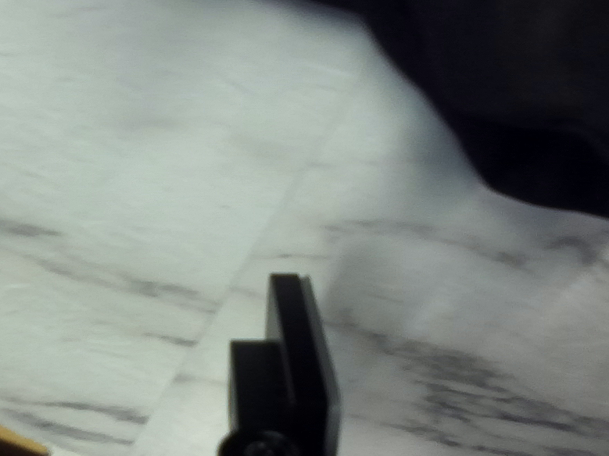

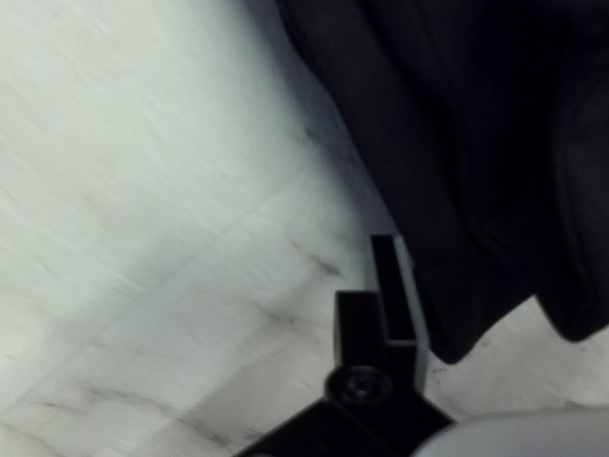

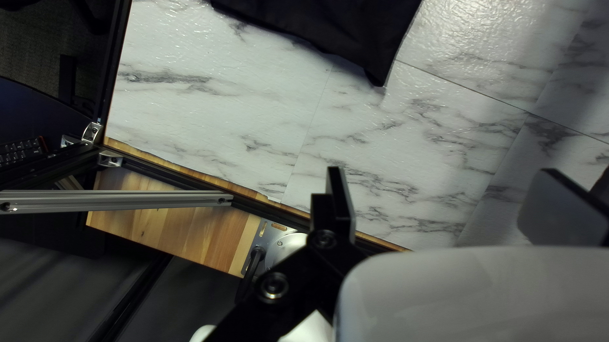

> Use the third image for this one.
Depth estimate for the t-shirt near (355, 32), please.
Close to 46.8 centimeters.
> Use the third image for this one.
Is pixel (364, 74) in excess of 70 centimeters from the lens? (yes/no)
no
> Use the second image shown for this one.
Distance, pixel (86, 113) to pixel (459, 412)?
About 15.6 centimeters apart.
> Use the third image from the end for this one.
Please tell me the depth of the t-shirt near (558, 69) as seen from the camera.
It's roughly 17.3 centimeters from the lens.
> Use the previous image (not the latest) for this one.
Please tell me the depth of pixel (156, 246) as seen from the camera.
Estimated at 19.4 centimeters.
